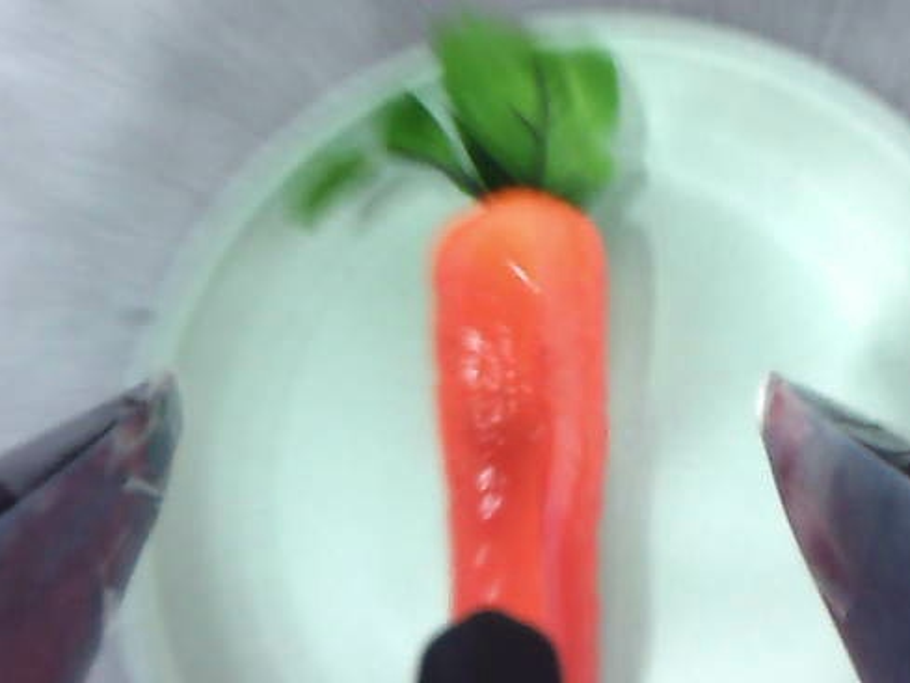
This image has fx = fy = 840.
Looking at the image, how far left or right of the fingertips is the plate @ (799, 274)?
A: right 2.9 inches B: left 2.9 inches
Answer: A
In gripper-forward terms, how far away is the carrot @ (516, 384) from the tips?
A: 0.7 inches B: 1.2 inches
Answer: B
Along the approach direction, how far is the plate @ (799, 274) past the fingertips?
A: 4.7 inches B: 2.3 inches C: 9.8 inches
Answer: B
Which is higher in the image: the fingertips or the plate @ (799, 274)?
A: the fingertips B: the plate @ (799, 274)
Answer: B
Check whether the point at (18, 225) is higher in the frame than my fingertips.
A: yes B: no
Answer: A
